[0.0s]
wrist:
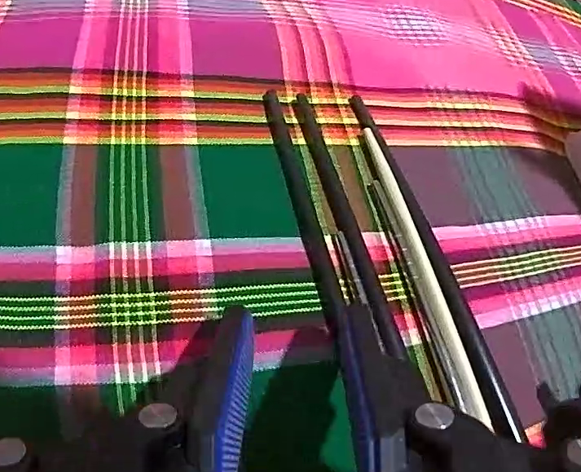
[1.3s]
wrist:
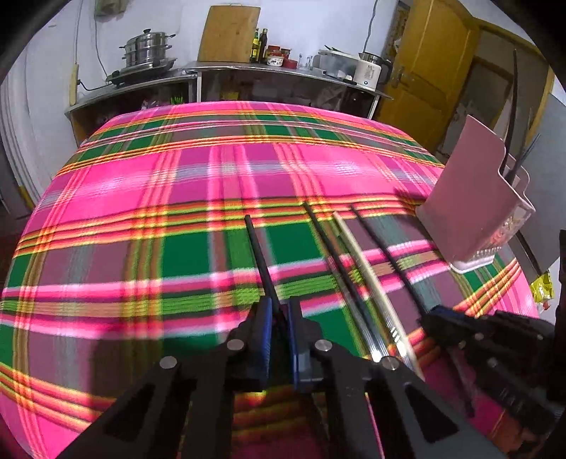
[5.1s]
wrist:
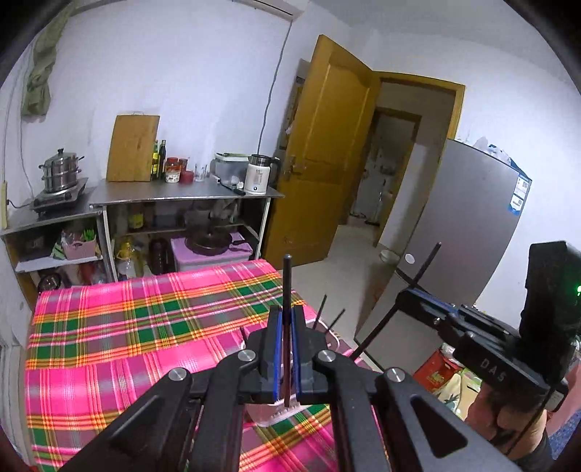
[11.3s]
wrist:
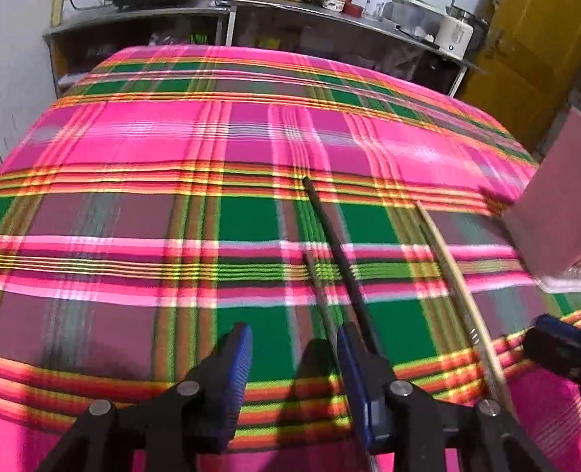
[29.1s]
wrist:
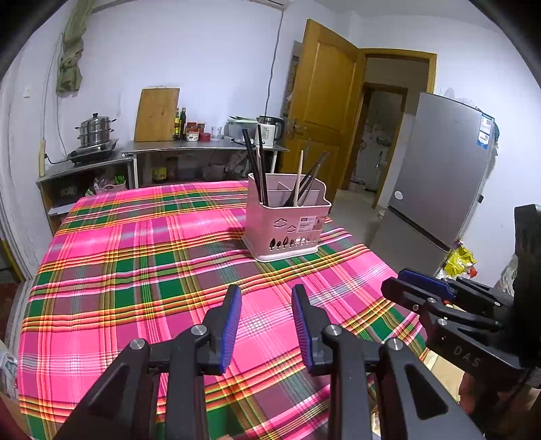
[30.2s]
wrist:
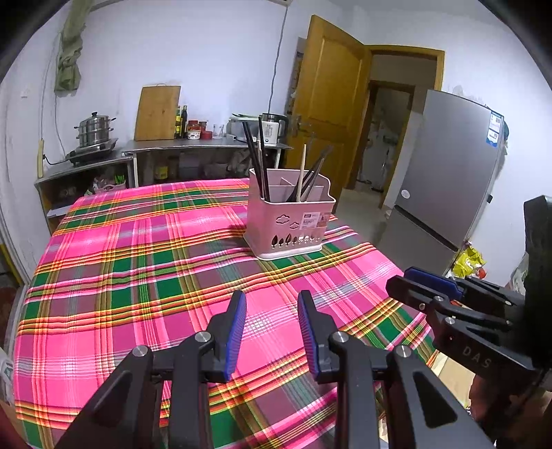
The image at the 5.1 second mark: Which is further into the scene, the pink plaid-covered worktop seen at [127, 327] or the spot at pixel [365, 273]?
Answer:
spot at pixel [365, 273]
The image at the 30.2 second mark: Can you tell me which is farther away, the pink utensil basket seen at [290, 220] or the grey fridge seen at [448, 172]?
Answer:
grey fridge
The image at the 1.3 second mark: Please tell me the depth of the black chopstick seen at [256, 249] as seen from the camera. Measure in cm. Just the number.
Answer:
15.2
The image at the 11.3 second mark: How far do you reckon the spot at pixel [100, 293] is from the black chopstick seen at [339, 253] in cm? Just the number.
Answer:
13.3
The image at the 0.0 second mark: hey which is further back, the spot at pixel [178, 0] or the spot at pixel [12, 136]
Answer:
spot at pixel [178, 0]
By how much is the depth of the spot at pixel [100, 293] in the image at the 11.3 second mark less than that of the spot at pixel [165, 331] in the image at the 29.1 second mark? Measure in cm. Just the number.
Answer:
10.6
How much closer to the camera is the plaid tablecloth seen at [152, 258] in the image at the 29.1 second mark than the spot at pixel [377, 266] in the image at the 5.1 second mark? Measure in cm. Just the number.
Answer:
222.3
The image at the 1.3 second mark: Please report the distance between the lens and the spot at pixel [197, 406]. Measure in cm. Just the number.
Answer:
4.7
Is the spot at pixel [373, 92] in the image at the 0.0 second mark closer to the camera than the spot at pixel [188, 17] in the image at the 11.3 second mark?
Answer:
yes
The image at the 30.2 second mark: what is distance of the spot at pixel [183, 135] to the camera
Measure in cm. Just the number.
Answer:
138.9
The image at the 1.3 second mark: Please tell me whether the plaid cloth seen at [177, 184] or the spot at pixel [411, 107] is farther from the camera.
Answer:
spot at pixel [411, 107]
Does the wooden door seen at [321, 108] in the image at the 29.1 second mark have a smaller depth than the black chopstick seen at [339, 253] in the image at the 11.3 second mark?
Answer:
no
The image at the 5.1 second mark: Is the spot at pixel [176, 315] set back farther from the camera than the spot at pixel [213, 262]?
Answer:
no
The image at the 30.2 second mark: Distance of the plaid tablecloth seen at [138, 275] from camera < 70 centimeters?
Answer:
yes
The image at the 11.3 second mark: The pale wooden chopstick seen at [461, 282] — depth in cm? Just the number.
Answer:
17.5
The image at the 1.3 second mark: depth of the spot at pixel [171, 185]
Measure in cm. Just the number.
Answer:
17.9
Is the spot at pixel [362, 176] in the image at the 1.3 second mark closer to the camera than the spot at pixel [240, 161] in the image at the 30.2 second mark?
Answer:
yes
